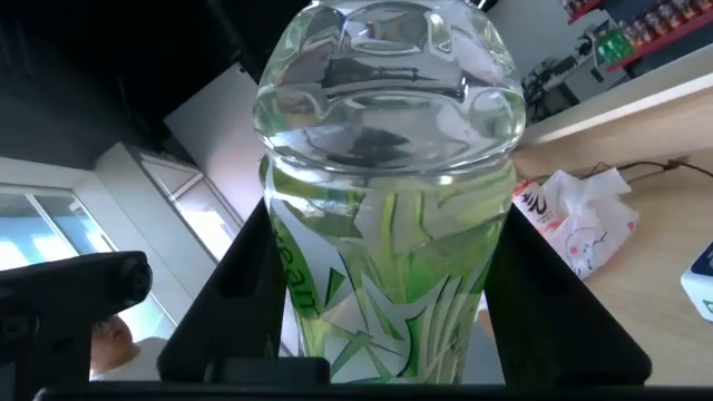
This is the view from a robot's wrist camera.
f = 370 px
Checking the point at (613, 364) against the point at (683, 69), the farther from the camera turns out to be the point at (683, 69).
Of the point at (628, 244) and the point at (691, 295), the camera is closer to the point at (691, 295).
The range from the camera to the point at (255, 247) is 95 mm.
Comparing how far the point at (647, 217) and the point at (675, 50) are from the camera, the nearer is the point at (647, 217).
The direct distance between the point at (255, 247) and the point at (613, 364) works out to 79 mm.
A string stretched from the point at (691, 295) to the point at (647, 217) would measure 287 mm.
